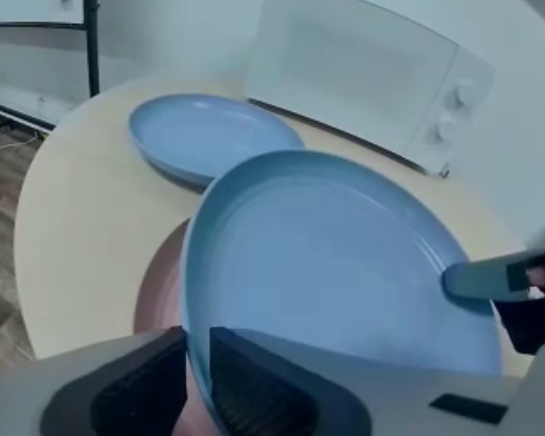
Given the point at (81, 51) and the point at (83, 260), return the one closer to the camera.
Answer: the point at (83, 260)
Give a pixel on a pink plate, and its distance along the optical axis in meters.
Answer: (160, 284), 0.160 m
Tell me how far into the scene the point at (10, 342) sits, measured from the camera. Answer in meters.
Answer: 0.520 m
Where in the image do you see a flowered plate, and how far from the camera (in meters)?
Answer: not visible
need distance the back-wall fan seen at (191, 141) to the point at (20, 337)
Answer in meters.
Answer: not in frame
